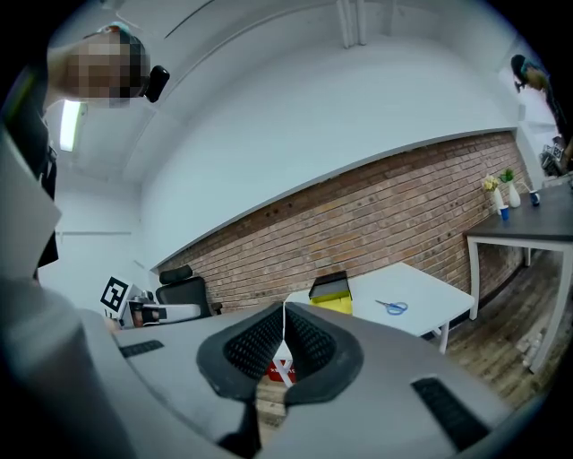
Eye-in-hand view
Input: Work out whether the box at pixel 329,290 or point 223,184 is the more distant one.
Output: point 223,184
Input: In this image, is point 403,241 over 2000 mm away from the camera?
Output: no
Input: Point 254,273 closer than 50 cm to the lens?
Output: no
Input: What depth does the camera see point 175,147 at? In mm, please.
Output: 1275
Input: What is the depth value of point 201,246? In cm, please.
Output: 127.2
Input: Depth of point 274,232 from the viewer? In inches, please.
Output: 39.5
